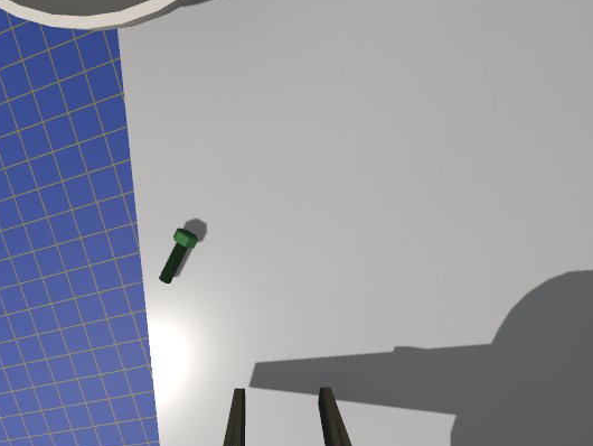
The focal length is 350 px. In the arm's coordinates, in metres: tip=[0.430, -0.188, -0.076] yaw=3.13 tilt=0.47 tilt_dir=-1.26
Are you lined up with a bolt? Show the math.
Bolt: at (178, 253)
Spot straight below the gripper: (283, 387)
Gap right in the image: about -0.038 m
Gap up in the image: about 0.054 m
Image right, in the arm's axes = (cos(yaw), sin(yaw)) = (cos(3.13), sin(3.13)) = (-1.000, 0.012)
Image up, in the arm's axes = (-sin(yaw), cos(yaw)) = (-0.012, -1.000)
Move = gap right * image right + gap up * image up = -0.038 * (-1.000, 0.012) + 0.054 * (-0.012, -1.000) = (0.037, -0.054) m
Goal = tip + move = (0.430, -0.188) + (0.037, -0.054) = (0.467, -0.242) m
Length of the move = sqrt(0.037^2 + (-0.054)^2) = 0.065 m
Lined up (within 0.02 m)? 0.065 >= 0.02, so no
